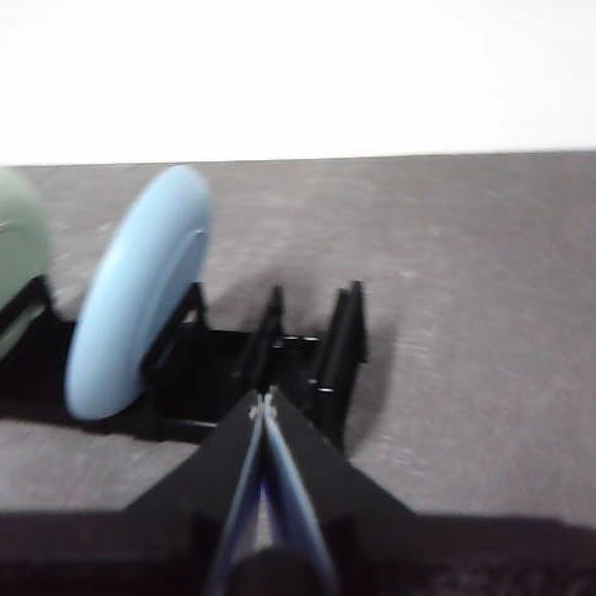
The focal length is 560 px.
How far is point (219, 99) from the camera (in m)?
0.80
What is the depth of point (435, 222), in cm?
61.1
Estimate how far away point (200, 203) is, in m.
0.39
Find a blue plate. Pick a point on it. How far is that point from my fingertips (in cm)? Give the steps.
Where the fingertips would meet: at (264, 404), depth ≈ 13.4 cm
Blue plate: at (153, 257), depth ≈ 34.3 cm
Forward = object depth − fingertip depth = 34.3 − 13.4 = 20.9 cm
Right of the fingertips ≈ -6.8 cm
Down from the fingertips ≈ -5.0 cm
Straight-line distance = √(forward² + right² + down²) = √(20.9² + (-6.8)² + (-5.0)²) = 22.5 cm
